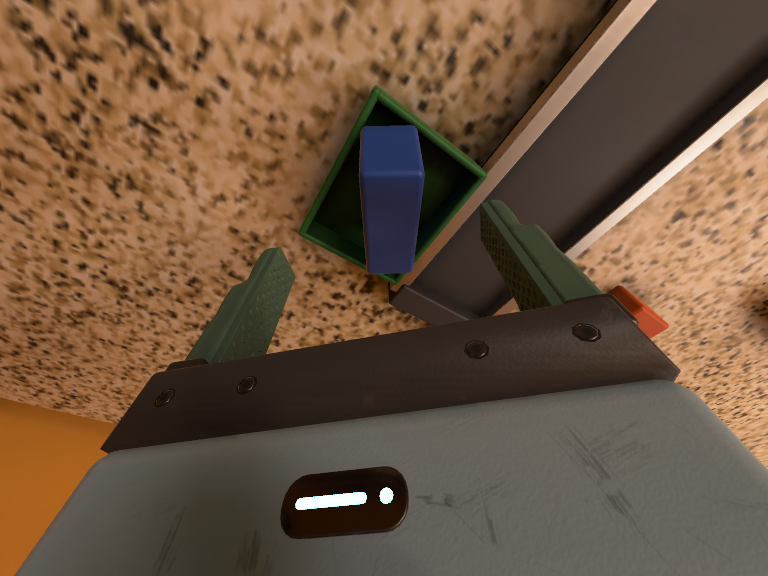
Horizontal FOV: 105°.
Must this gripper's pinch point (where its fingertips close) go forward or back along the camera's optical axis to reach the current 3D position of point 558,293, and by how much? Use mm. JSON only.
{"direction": "back", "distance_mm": 69}

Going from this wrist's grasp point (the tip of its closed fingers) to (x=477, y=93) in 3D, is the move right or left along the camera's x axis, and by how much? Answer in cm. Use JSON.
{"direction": "right", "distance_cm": 5.3}

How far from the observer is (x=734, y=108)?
14.5 cm

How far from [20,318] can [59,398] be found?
0.413 ft

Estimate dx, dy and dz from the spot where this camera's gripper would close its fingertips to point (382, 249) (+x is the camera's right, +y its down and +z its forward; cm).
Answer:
(0.1, 0.2, 0.9)

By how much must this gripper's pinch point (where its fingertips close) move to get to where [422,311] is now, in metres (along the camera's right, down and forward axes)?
(0.030, 0.041, 0.066)

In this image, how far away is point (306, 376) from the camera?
0.06 meters

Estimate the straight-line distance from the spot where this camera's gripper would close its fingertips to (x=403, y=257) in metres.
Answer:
0.02

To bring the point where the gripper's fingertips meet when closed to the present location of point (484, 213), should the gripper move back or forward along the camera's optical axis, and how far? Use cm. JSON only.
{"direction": "back", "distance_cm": 1.9}

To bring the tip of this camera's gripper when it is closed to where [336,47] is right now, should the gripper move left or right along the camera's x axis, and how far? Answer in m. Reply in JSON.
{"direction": "left", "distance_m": 0.022}

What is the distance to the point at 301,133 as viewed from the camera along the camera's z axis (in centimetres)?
17.0

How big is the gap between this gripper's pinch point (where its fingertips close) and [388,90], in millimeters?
83

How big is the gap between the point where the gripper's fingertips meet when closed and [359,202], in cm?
5.2

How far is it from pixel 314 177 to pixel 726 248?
0.31 meters

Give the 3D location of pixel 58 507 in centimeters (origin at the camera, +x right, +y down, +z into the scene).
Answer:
(-38.1, 25.7, 34.5)

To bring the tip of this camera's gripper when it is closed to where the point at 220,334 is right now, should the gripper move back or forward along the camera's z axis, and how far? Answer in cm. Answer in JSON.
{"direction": "back", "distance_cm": 4.8}

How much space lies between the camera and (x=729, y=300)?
25.4 cm

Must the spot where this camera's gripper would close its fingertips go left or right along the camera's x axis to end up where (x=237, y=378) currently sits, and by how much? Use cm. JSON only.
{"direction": "left", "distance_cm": 3.2}

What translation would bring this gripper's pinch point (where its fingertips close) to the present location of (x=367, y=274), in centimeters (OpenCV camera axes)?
(-1.1, 1.3, 7.9)

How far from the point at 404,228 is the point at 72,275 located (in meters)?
0.26
